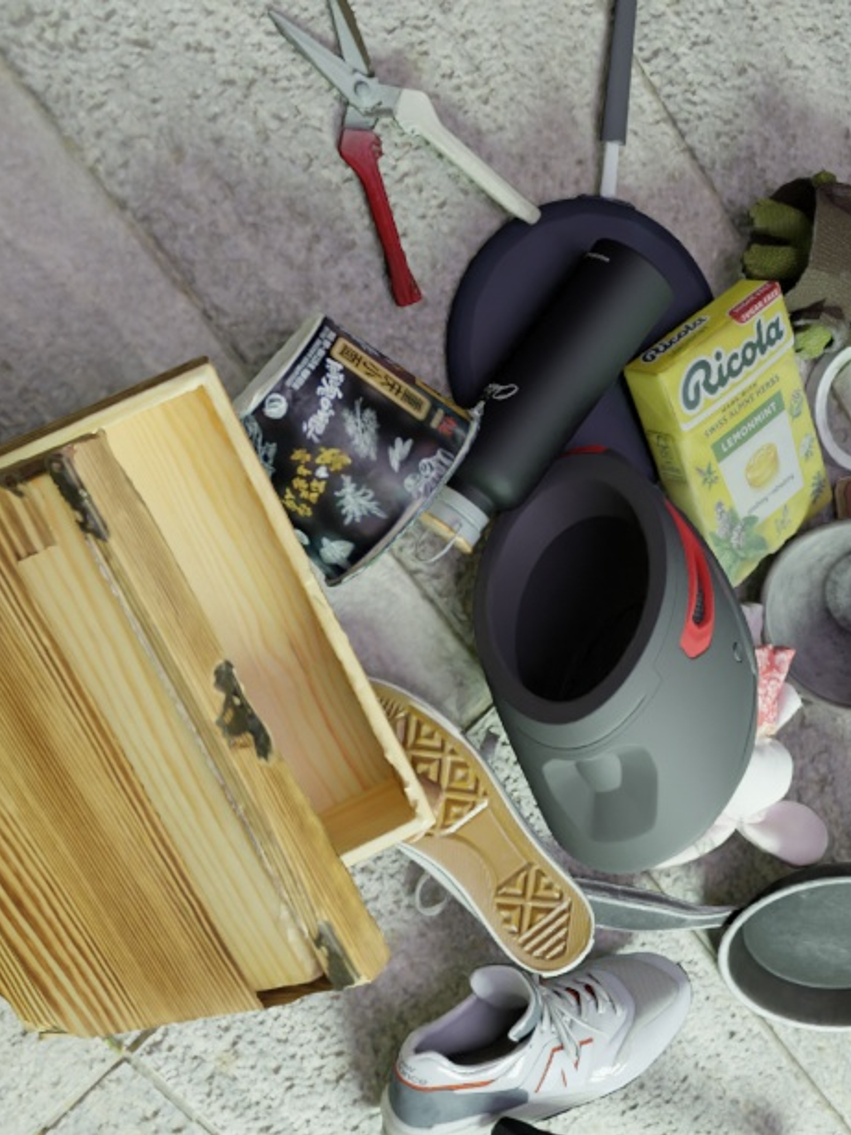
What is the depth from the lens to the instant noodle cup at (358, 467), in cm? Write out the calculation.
Opposite edges: (475, 413), (326, 584)
Real size across the view ≈ 13.3 cm
Apparent size = √((475 - 326)² + (584 - 413)²) = 227 px
Focal length ≈ 1690 px
Depth = focal length · real size / apparent size = 1690 · 13.3 / 227 = 99.0 cm
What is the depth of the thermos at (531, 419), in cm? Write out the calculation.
Opposite edges: (644, 258), (429, 558)
Real size across the view ≈ 23.0 cm
Apparent size = √((644 - 429)² + (558 - 258)²) = 369 px
Depth = focal length · real size / apparent size = 1690 · 23.0 / 369 = 105.3 cm
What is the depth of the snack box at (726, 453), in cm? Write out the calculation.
Opposite edges: (693, 314), (776, 551)
Real size across the view ≈ 17.0 cm
Apparent size = √((776 - 693)² + (551 - 314)²) = 251 px
Depth = focal length · real size / apparent size = 1690 · 17.0 / 251 = 114.5 cm
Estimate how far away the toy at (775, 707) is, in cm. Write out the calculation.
Opposite edges: (759, 604), (670, 868)
Real size across the view ≈ 19.7 cm
Apparent size = √((759 - 670)² + (868 - 604)²) = 279 px
Depth = focal length · real size / apparent size = 1690 · 19.7 / 279 = 119.3 cm
